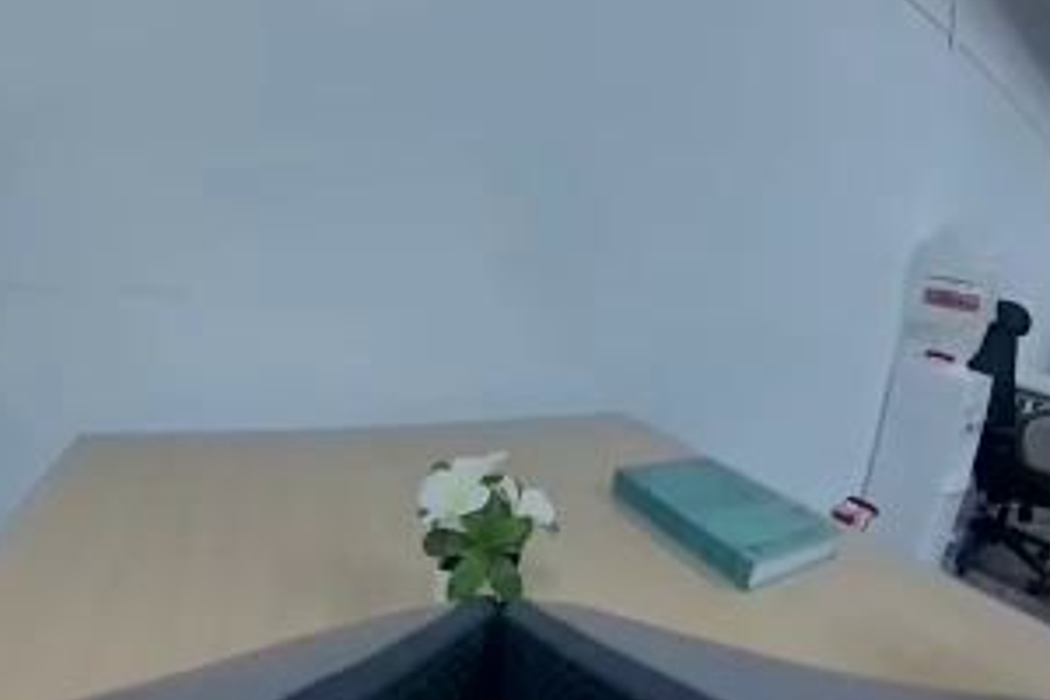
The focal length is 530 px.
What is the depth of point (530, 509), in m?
0.39
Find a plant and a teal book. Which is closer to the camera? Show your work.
Plant: pixel (477, 516), depth ≈ 36.9 cm
Teal book: pixel (750, 533), depth ≈ 52.0 cm
Compare the depths: 36.9 < 52.0
Answer: plant
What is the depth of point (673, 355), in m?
1.14
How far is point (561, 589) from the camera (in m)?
0.46
